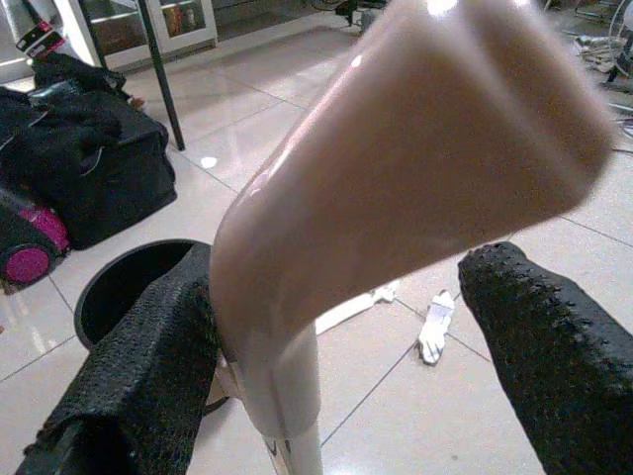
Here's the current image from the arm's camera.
farther item, point (270,436) vs point (152,125) - point (152,125)
point (342,448) depth (from camera) - 69 centimetres
point (99,243) distance from viewpoint - 106 centimetres
point (179,138) camera range - 135 centimetres
point (445,371) depth - 78 centimetres
point (605,234) z-depth - 102 centimetres
point (605,234) to point (99,243) straight line - 131 centimetres
